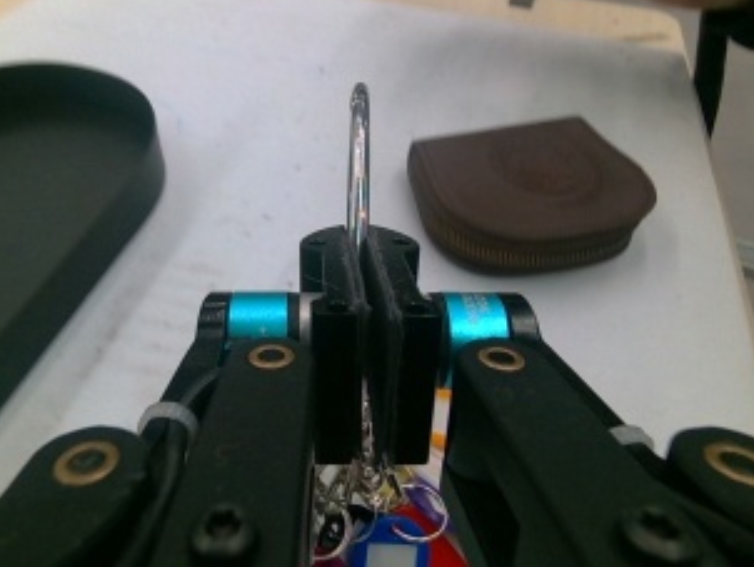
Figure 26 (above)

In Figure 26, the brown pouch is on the right.
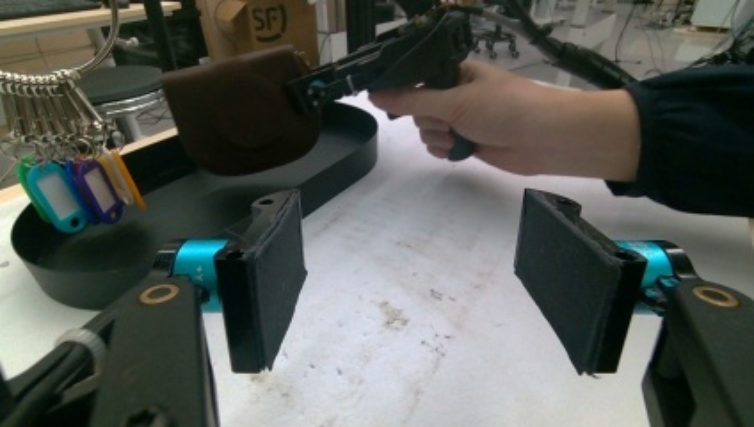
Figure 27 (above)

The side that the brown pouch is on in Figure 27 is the left.
